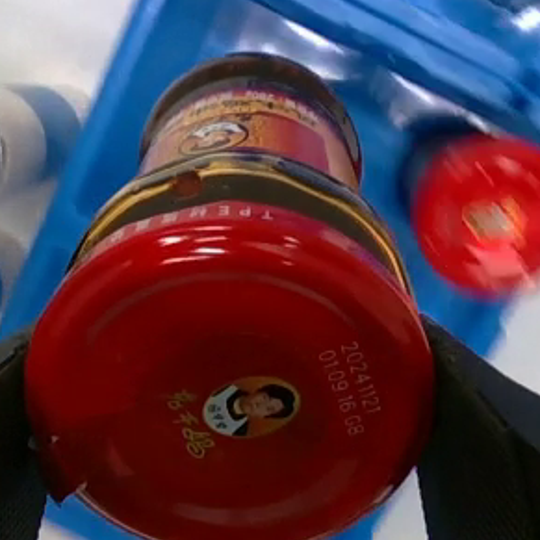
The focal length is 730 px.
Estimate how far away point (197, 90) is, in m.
0.197
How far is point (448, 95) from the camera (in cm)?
33.6
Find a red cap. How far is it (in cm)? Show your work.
Position in the image: (229, 366)
Edges: (26, 378), (431, 378)
Apparent size = 431 − 26 = 405 px
Actual size ≈ 6.2 cm
Distance = focal length × actual size / apparent size = 730 × 6.2 / 405 = 11.2 cm
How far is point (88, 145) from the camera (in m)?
0.338
